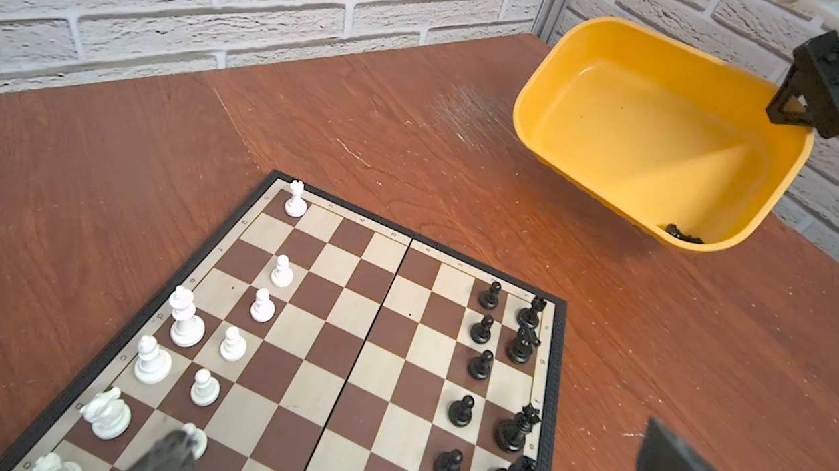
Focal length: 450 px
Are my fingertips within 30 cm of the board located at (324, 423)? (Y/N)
Y

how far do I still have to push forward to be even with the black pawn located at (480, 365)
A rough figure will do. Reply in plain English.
Along where the gripper points, the separation between its tips and the black pawn located at (480, 365) is 18 cm.

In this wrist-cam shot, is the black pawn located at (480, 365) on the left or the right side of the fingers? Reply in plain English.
The side of the gripper that the black pawn located at (480, 365) is on is the right.

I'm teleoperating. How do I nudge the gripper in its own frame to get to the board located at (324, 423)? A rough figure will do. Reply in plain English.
The TCP reaches the board located at (324, 423) after a tool-frame translation of 6 cm to the left, 16 cm down and 13 cm forward.

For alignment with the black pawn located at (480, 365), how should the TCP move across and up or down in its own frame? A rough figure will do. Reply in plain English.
The sideways and vertical offset from the gripper's axis to the black pawn located at (480, 365) is 5 cm to the right and 16 cm down.

